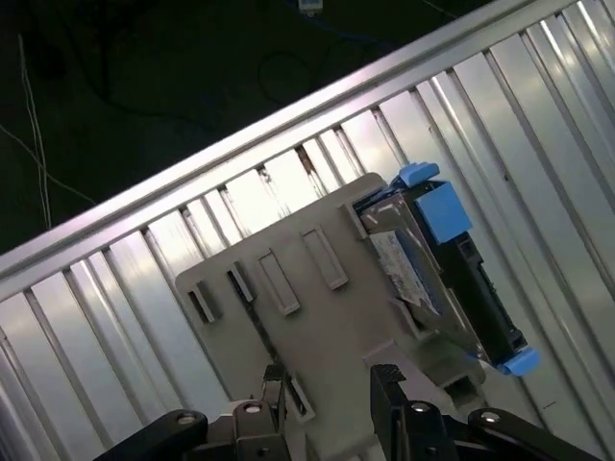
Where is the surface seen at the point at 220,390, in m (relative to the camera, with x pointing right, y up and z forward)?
(-0.077, -0.141, 0.344)

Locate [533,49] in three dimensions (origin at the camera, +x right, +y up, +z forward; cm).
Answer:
(21.7, 17.6, 35.9)

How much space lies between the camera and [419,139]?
35.4 cm

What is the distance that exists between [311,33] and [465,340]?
1.204 meters

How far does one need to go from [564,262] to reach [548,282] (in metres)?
0.024

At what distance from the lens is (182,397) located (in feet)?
1.129

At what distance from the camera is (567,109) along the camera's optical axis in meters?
0.356

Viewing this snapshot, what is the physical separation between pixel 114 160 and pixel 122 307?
988 mm

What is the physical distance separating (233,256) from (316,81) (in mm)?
999

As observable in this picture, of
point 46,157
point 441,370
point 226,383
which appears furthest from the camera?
point 46,157

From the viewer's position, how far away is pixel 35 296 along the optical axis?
1.132 ft

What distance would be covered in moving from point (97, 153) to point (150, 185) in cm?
100.0

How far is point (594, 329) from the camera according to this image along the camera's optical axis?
1.147 ft

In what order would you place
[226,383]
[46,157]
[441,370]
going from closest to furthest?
1. [441,370]
2. [226,383]
3. [46,157]

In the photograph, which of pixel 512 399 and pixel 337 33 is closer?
pixel 512 399

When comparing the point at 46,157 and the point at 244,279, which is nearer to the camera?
the point at 244,279

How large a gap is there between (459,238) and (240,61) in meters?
1.165

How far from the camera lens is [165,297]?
1.134 ft

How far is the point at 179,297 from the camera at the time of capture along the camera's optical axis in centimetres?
34.9

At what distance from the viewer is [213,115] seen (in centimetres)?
118.9

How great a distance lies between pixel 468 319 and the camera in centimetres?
19.4

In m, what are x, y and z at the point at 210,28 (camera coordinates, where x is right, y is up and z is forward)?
(-0.295, 0.646, 1.184)

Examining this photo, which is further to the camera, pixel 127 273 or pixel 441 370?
pixel 127 273
